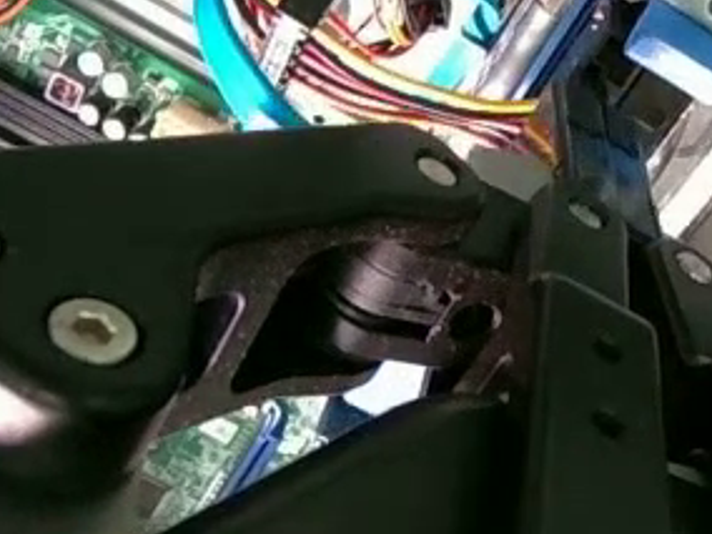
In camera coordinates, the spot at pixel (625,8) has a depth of 15.9 centimeters.
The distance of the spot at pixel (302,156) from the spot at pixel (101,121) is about 25.9 centimeters.
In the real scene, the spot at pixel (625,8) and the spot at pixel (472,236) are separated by 6.7 centimeters, point to point.
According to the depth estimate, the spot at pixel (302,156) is 10.4 centimeters from the camera.
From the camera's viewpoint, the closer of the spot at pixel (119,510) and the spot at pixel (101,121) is the spot at pixel (119,510).
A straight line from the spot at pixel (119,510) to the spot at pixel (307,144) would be 4.4 centimeters long.
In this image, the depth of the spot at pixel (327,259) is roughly 11.0 centimeters.
